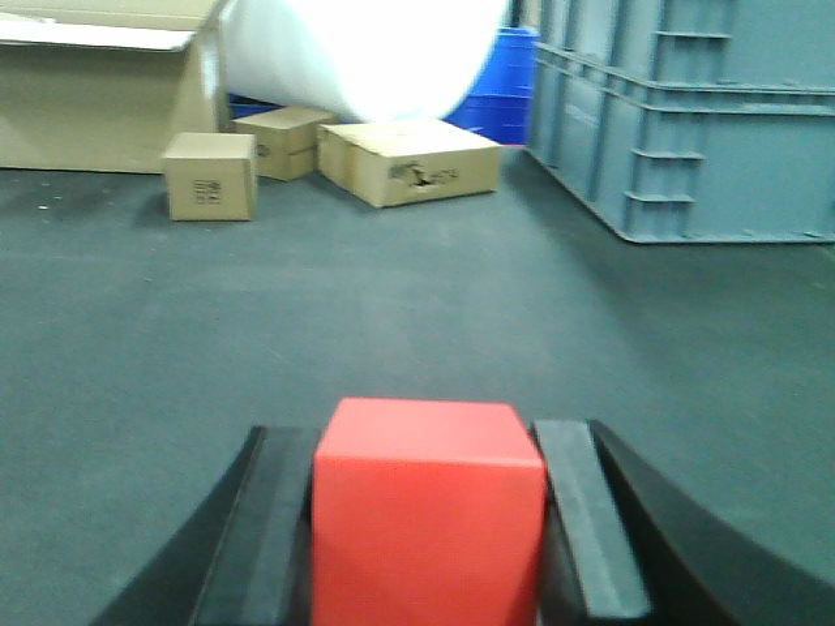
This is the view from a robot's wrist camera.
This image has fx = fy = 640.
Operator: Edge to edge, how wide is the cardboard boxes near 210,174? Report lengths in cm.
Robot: 12.3 cm
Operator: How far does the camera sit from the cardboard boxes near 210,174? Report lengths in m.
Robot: 0.917 m
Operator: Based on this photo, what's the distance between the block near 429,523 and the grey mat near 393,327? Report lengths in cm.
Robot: 60.6 cm
